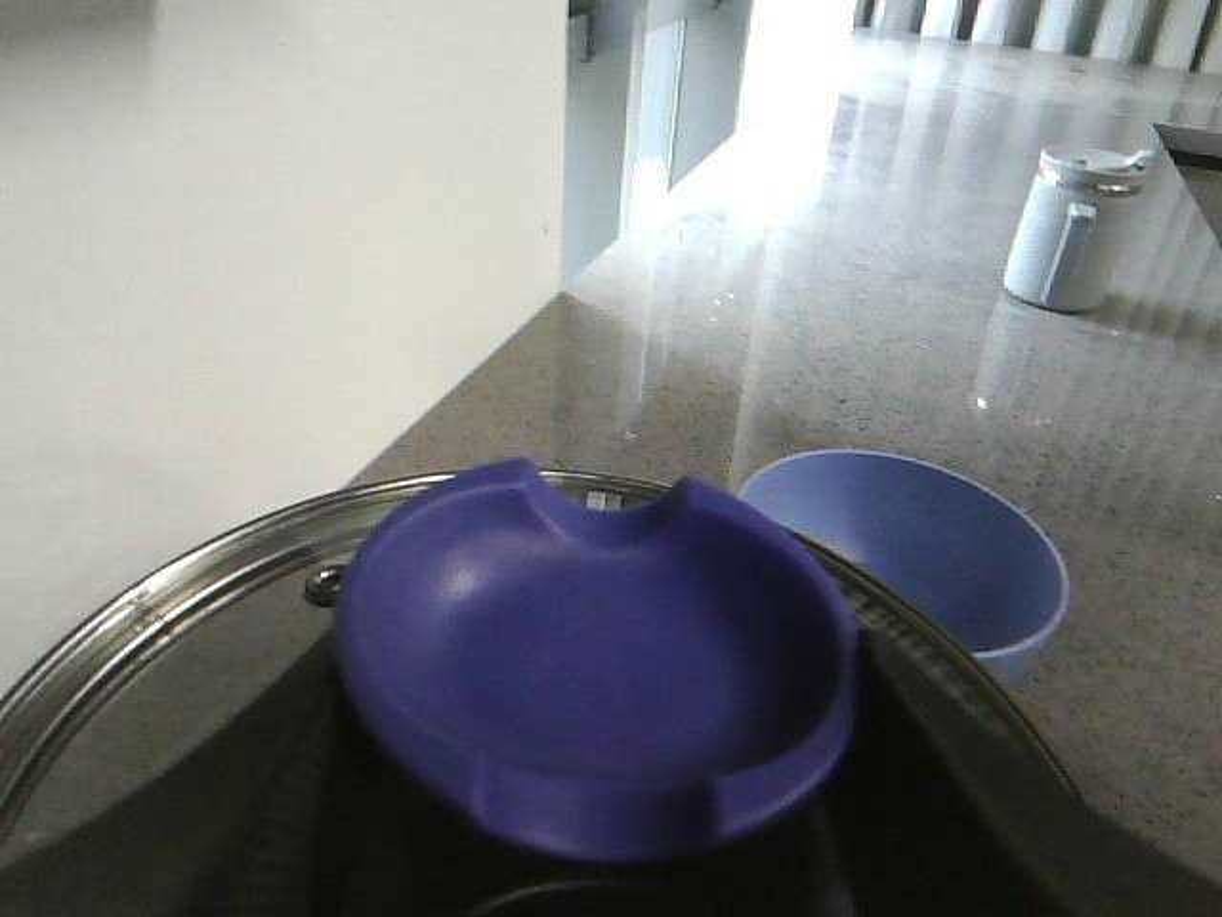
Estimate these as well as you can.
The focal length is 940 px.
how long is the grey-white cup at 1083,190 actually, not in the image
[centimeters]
Somewhere around 14.2 cm.

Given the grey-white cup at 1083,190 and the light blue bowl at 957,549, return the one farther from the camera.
It's the grey-white cup.

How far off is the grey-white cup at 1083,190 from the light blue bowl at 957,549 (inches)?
Best guess: 18.2 in.

